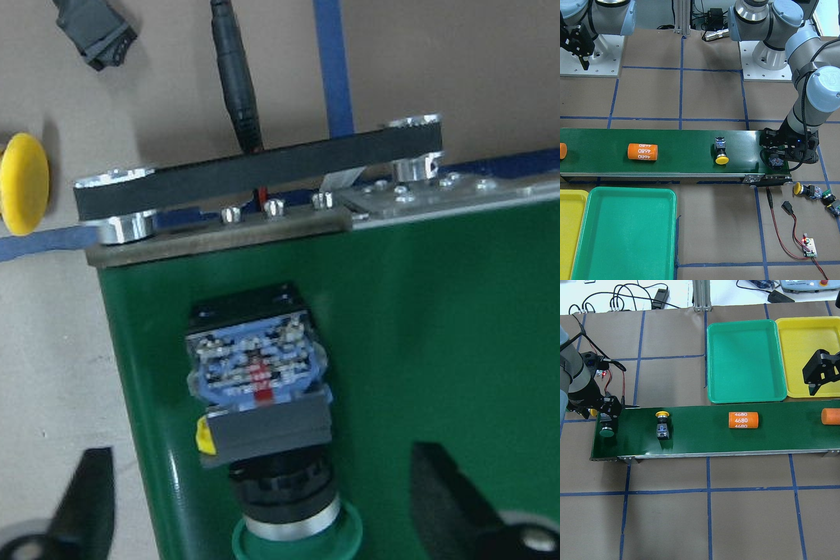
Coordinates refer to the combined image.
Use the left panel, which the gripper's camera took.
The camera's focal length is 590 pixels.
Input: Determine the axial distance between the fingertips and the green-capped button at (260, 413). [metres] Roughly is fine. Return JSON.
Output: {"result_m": 0.01}
